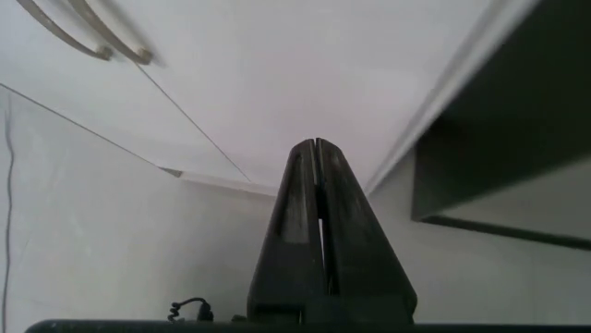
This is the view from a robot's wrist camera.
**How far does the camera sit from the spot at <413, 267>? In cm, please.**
89.6 centimetres

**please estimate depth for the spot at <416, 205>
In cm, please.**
93.7 centimetres

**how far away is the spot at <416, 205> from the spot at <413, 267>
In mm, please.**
186 millimetres

